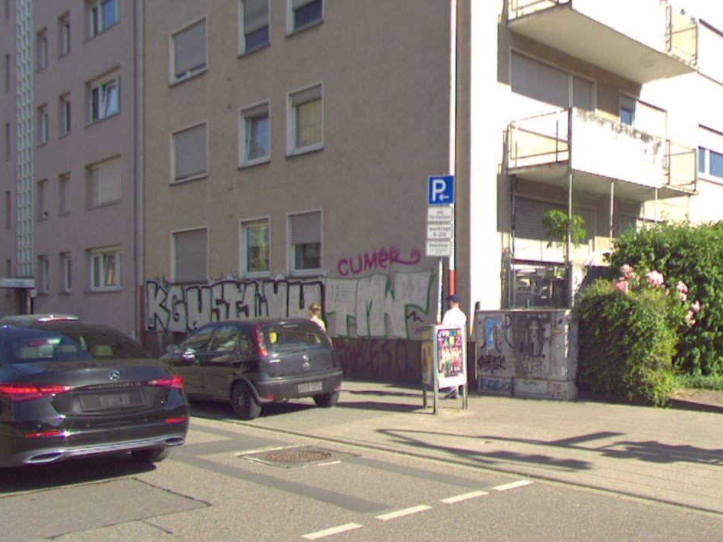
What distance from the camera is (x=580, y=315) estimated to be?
1174cm

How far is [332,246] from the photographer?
1688 cm

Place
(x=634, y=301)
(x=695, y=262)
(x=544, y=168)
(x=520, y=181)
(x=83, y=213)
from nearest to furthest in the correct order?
(x=634, y=301) → (x=695, y=262) → (x=544, y=168) → (x=520, y=181) → (x=83, y=213)

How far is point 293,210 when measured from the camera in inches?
712

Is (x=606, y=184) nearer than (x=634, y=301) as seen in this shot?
No

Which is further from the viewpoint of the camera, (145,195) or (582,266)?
(145,195)

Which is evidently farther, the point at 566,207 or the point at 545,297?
the point at 566,207

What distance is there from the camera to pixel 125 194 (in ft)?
82.2

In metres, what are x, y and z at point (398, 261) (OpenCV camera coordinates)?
(0.75, -0.18, 15.26)

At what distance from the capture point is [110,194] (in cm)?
2650

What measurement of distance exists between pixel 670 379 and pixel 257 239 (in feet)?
37.6

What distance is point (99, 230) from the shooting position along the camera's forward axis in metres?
26.5

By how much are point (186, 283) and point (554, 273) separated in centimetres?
1214

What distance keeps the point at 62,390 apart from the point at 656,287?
28.2 ft

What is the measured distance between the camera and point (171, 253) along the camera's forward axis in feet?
74.8

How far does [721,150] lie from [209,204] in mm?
14225

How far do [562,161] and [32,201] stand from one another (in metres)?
24.6

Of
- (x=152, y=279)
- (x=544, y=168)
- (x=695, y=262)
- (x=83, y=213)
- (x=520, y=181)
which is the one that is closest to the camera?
(x=695, y=262)

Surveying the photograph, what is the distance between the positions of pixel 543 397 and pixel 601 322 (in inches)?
61.0

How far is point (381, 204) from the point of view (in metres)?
15.7

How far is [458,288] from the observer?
13951 millimetres

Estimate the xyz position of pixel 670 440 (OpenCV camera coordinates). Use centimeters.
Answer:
(356, 190, 837)

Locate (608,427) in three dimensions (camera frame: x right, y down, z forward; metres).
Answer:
(3.12, 1.93, 9.29)
